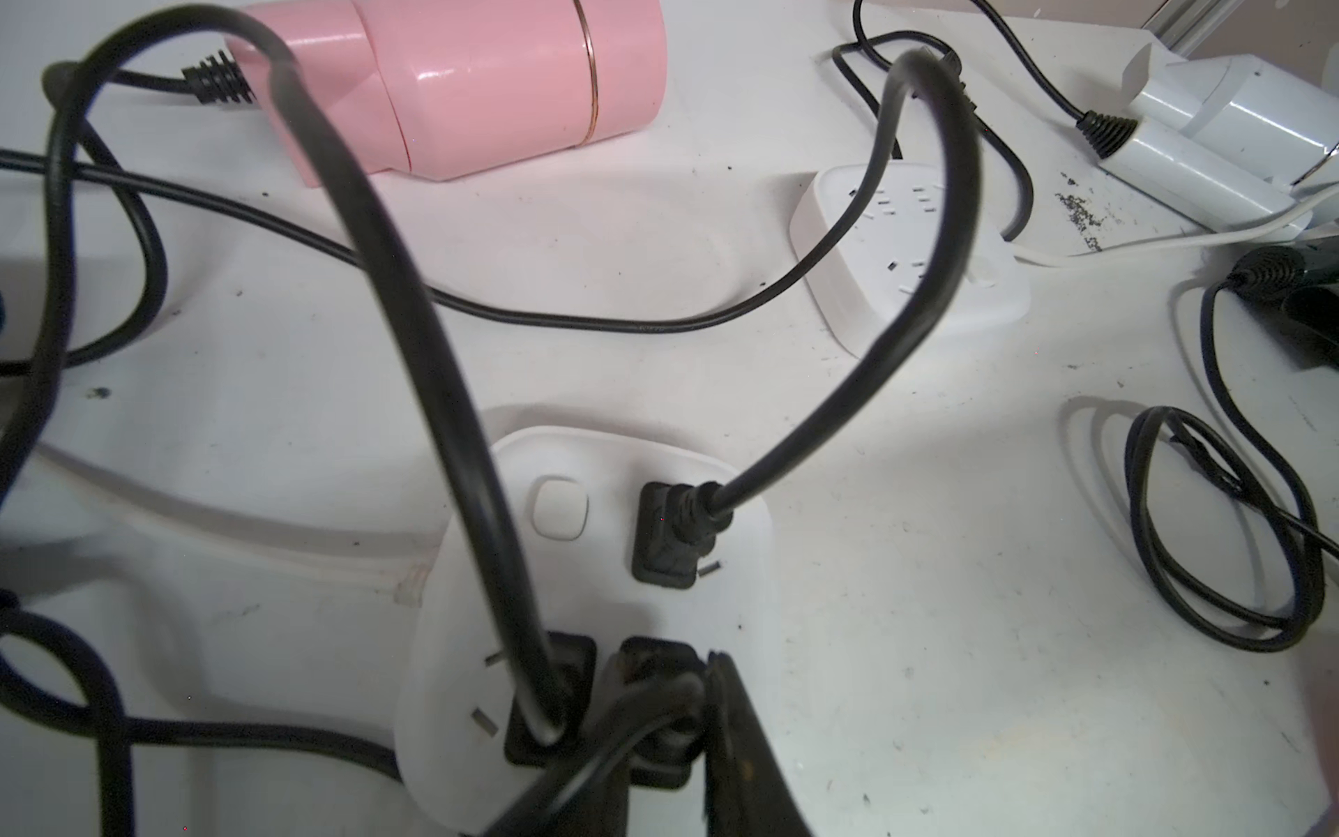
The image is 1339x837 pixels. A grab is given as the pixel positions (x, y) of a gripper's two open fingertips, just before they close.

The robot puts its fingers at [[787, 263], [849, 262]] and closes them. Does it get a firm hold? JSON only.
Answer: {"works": true}

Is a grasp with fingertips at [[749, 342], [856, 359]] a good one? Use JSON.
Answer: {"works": false, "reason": "misses"}

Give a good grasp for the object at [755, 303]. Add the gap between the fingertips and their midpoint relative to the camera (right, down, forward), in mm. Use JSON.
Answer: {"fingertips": [[739, 259], [849, 261]], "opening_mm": 52, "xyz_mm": [54, -58, 196]}

